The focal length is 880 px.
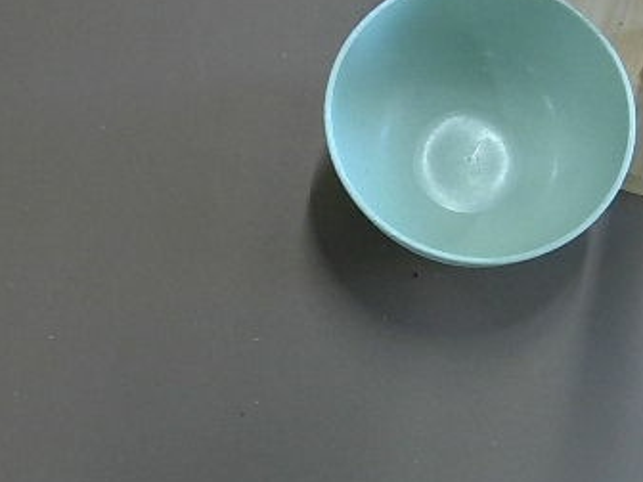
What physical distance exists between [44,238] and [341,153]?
15.2cm

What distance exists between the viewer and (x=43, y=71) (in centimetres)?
46.1

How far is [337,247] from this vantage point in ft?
1.398

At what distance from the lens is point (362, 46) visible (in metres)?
0.397

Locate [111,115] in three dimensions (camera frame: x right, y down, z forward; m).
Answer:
(-0.101, -0.061, 0.452)

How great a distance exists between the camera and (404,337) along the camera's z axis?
0.412 meters

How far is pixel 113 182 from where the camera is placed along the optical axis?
442 mm

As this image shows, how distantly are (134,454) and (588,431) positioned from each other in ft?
0.679

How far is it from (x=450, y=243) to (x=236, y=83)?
13.9 centimetres

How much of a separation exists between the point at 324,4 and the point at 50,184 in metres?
0.162

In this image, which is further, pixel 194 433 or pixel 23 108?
pixel 23 108

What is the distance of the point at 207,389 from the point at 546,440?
0.158m

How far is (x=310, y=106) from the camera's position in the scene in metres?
0.447

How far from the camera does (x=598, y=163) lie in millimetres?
388

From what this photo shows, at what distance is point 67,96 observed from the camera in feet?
1.495

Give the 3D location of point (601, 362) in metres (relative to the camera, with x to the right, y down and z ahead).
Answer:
(0.131, 0.057, 0.402)

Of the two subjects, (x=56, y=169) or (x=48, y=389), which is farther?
(x=56, y=169)

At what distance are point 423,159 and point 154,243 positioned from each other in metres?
0.135

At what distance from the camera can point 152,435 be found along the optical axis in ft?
1.331

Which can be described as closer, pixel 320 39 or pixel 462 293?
pixel 462 293

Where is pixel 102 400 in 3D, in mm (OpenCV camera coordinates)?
(-99, 73, 412)
